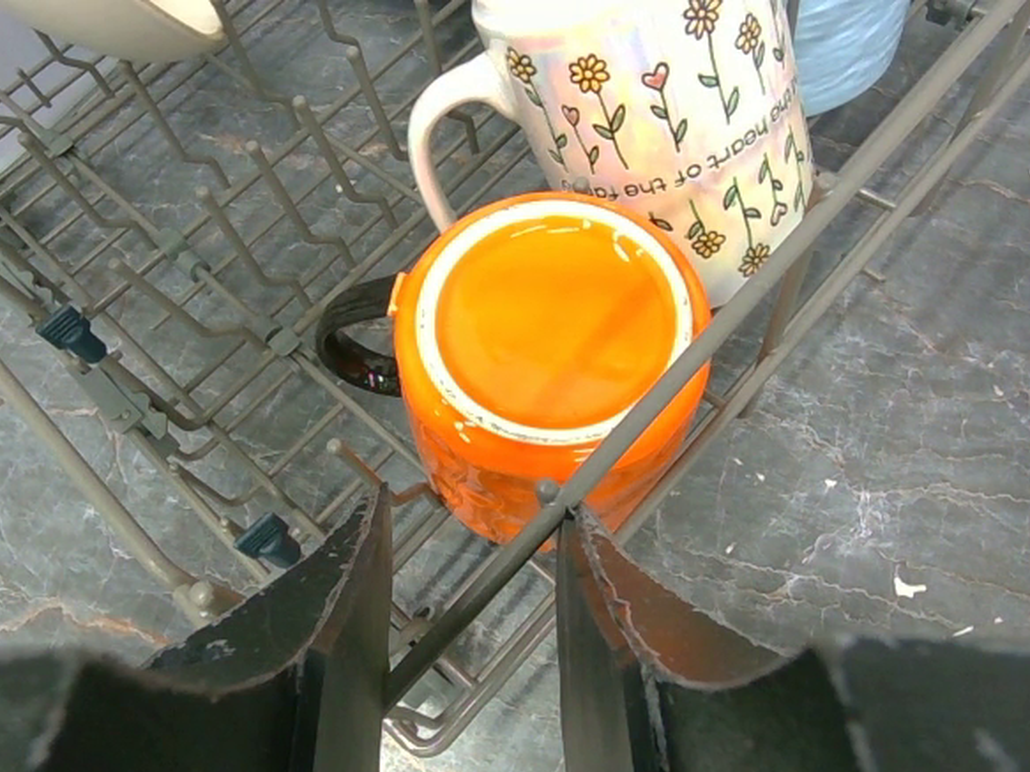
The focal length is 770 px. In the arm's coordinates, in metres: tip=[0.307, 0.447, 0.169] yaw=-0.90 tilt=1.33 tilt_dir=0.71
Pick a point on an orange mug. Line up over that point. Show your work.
Orange mug: at (552, 345)
Where the gripper would land: (538, 644)
Error right in the image ≈ 0.015 m
Error up in the image ≈ 0.054 m
Image right, in the arm's axes = (cos(yaw), sin(yaw)) = (cos(-0.90), sin(-0.90)) = (0.622, -0.783)
Image up, in the arm's axes = (-sin(yaw), cos(yaw)) = (0.783, 0.622)
Move = error right * image right + error up * image up = 0.015 * (0.622, -0.783) + 0.054 * (0.783, 0.622) = (0.052, 0.022) m
Goal = tip + move = (0.307, 0.447) + (0.052, 0.022) = (0.359, 0.469) m
Distance to move = sqrt(0.052^2 + 0.022^2) = 0.056 m
Lined up before moving (within 0.02 m)? 0.056 >= 0.02, so no
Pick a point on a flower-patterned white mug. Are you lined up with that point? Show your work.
Flower-patterned white mug: at (658, 106)
Where the gripper would land: (538, 644)
Error right in the image ≈ 0.049 m
Error up in the image ≈ 0.128 m
Image right, in the arm's axes = (cos(yaw), sin(yaw)) = (cos(-0.90), sin(-0.90)) = (0.622, -0.783)
Image up, in the arm's axes = (-sin(yaw), cos(yaw)) = (0.783, 0.622)
Move = error right * image right + error up * image up = 0.049 * (0.622, -0.783) + 0.128 * (0.783, 0.622) = (0.131, 0.041) m
Goal = tip + move = (0.307, 0.447) + (0.131, 0.041) = (0.438, 0.488) m
Distance to move = sqrt(0.131^2 + 0.041^2) = 0.137 m
Lined up (within 0.02 m)? 0.137 >= 0.02, so no
